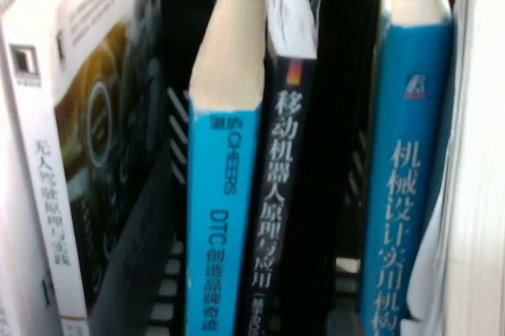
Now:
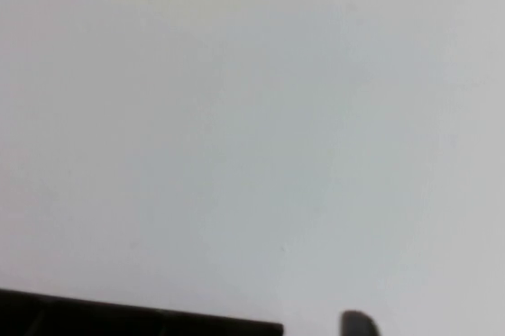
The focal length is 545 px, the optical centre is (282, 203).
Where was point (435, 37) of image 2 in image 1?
out of view
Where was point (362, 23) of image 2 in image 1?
out of view
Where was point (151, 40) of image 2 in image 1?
out of view
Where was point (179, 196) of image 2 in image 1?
out of view
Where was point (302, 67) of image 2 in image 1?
out of view
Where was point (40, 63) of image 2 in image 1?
out of view
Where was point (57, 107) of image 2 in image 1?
out of view
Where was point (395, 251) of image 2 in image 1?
out of view
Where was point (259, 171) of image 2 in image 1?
out of view
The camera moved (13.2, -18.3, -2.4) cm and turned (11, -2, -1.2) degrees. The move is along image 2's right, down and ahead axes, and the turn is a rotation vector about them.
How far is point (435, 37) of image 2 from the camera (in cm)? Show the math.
Match in image 1: out of view, so can't triangulate
Estimated depth ~ 33.8 cm
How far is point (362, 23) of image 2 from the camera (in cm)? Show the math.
Match in image 1: out of view, so can't triangulate
Estimated depth ~ 33.3 cm
